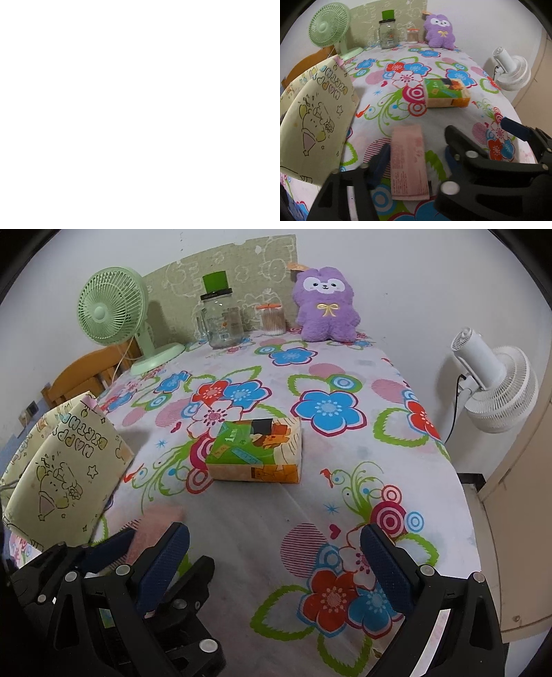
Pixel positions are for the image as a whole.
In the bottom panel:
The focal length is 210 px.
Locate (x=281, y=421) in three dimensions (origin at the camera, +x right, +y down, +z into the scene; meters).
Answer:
(0.006, -0.036, 0.174)

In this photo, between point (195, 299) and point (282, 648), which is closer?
point (282, 648)

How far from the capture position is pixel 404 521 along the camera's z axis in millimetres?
128

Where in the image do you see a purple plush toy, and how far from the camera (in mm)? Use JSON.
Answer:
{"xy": [326, 308], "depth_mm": 332}

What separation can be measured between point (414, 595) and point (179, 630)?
0.308 ft

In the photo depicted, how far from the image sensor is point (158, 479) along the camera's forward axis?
18.4 centimetres

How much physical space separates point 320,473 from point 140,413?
287mm

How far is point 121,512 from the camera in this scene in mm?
163

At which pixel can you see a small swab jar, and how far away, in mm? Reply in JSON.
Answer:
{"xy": [272, 319], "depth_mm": 409}

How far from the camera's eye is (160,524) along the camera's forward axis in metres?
0.142

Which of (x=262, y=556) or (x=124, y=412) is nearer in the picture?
(x=262, y=556)

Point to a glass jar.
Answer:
(221, 321)

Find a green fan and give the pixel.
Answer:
(110, 308)

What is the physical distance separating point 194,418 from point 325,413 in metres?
0.152

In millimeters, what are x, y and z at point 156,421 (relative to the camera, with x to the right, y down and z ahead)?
(-159, -59, 252)

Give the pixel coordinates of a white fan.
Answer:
(497, 388)

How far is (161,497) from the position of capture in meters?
0.169

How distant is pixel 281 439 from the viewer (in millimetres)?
159

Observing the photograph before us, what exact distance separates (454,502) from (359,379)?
20.2cm

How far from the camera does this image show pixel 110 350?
0.511 m

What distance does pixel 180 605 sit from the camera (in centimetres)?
7.8

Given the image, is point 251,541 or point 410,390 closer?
point 251,541
